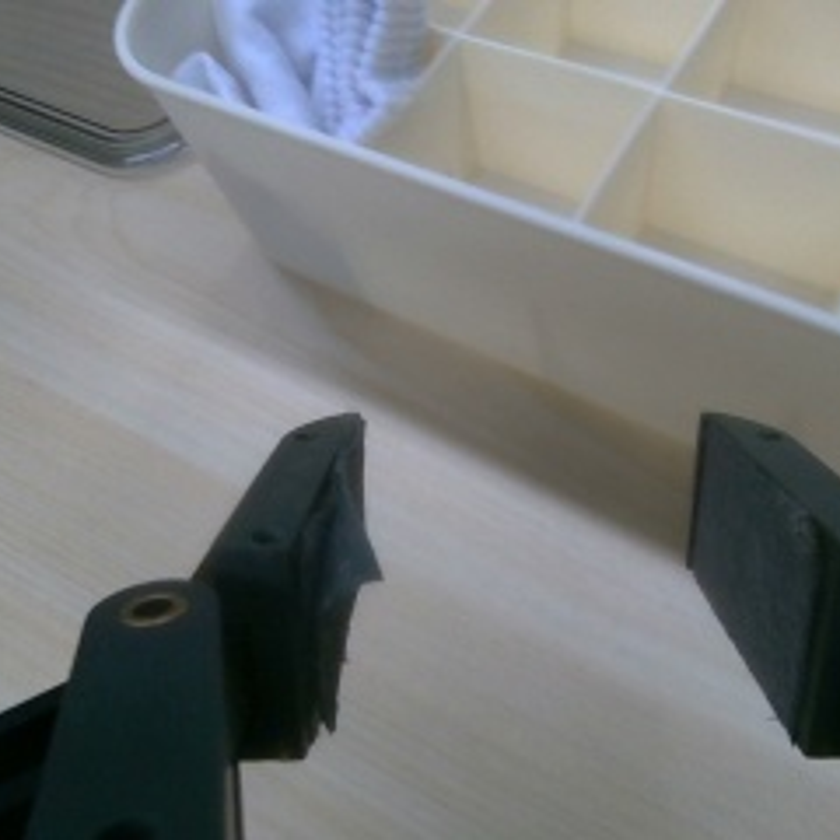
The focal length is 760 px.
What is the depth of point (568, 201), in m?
0.23
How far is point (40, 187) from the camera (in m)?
0.27
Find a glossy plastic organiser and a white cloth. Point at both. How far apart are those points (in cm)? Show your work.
Glossy plastic organiser: pixel (810, 215), depth ≈ 19.1 cm
White cloth: pixel (320, 61), depth ≈ 19.4 cm
Difference in the image plane ≈ 13.0 cm
Depth difference = 19.4 - 19.1 = 0.3 cm
Straight-line distance = √(difference in the image plane² + depth difference²) = √(13.0² + 0.3²) = 13.0 cm
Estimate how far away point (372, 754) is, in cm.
17.5
